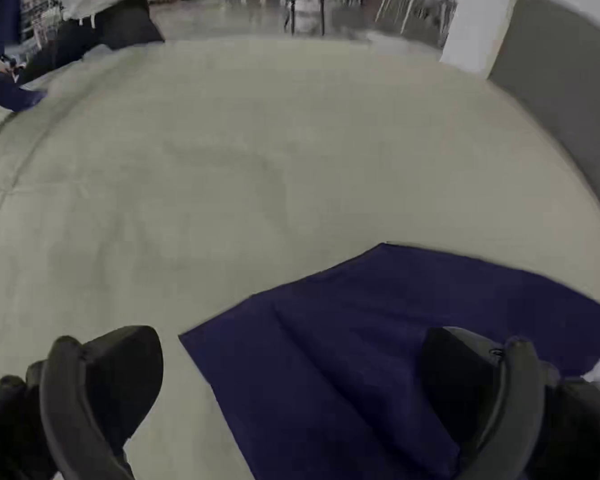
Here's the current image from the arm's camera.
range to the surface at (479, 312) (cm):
17
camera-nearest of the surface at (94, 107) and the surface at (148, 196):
surface at (148, 196)
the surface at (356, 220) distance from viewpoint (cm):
22
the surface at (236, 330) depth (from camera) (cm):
16
